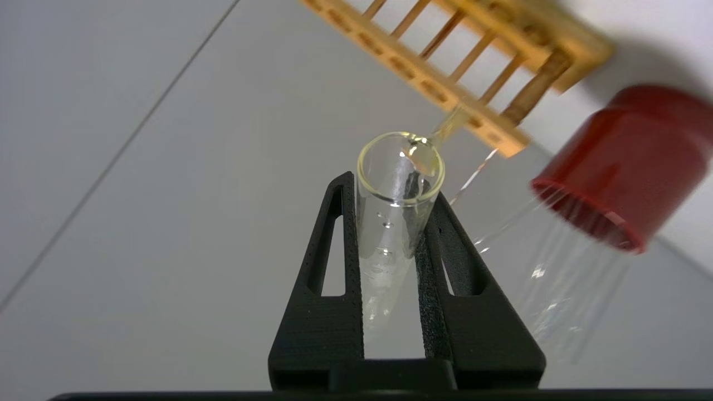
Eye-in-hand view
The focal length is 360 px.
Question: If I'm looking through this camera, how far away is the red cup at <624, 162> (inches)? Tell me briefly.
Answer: Close to 8.6 inches.

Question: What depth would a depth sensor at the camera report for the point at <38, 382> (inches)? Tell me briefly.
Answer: The depth is 20.2 inches.

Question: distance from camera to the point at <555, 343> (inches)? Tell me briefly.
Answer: It's roughly 16.8 inches from the lens.

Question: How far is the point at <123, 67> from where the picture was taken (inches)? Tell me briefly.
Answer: About 19.9 inches from the camera.

